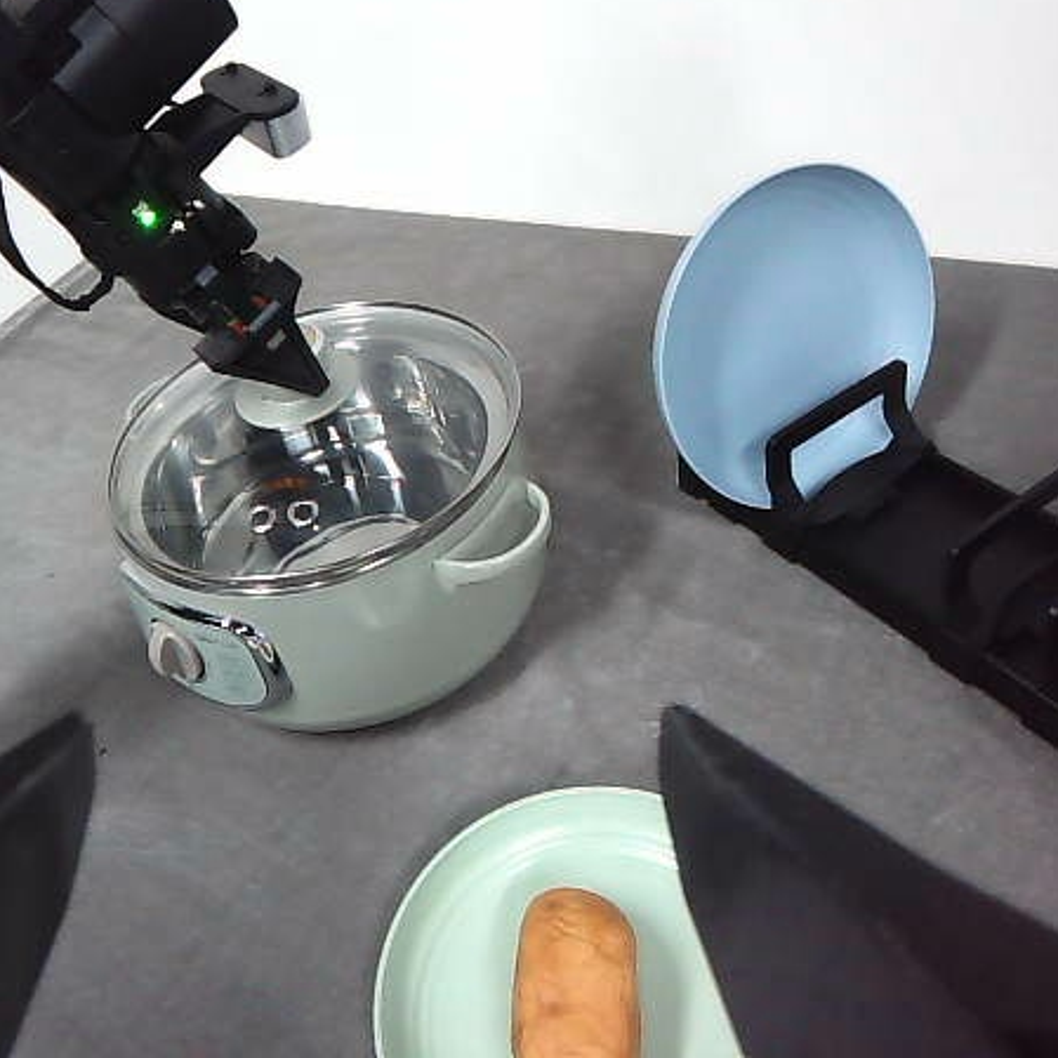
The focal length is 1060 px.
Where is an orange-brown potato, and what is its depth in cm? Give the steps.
Location: (576, 976)
Opposite edges: (517, 973), (635, 973)
Size in the image = 635 − 517 = 118 px
Physical size ≈ 4.9 cm
Depth = focal length × physical size ÷ size in the image = 1060 × 4.9 ÷ 118 = 44.0 cm
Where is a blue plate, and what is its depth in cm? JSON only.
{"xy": [792, 316], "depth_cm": 64.4}
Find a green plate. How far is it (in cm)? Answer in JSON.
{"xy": [451, 941], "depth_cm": 50.4}
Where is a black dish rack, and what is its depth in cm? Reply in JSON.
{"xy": [969, 564], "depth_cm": 54.0}
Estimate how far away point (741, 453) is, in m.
0.644
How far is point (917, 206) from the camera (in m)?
0.813
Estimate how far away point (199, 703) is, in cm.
65.9
